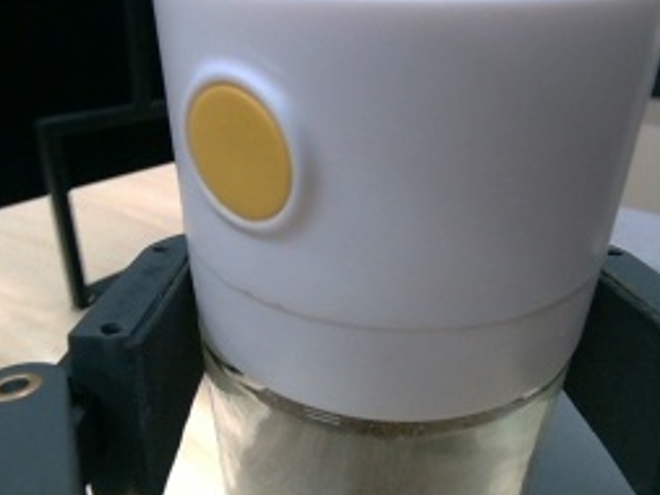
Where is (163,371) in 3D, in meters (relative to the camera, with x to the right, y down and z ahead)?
(-0.023, 0.017, 0.079)

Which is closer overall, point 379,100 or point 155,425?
point 379,100

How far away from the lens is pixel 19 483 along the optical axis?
55 millimetres

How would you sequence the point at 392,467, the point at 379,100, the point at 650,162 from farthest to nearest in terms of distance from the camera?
the point at 650,162, the point at 392,467, the point at 379,100

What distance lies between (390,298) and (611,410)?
0.152 feet

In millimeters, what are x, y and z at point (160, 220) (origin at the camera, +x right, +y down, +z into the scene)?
(-144, -23, 480)

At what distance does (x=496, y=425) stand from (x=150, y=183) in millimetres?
535

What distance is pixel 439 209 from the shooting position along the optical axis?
0.058 metres

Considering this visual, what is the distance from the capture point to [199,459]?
0.808 ft

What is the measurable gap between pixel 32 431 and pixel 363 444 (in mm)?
39

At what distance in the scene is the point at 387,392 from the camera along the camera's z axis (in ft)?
0.226

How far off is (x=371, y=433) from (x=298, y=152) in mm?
37

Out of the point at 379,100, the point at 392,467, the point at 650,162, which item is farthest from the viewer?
the point at 650,162

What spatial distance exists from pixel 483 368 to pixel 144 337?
0.139 feet

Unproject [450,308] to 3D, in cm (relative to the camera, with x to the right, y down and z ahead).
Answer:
(1.3, 0.7, 6.4)

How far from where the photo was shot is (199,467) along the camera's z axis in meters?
0.242

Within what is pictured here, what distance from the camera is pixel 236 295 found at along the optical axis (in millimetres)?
72

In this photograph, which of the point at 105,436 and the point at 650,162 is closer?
the point at 105,436

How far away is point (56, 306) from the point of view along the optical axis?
0.356 m

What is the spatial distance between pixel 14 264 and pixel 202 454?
246mm

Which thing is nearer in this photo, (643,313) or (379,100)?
(379,100)

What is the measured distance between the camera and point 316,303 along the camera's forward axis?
0.213ft

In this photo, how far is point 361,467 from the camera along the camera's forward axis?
0.247 ft
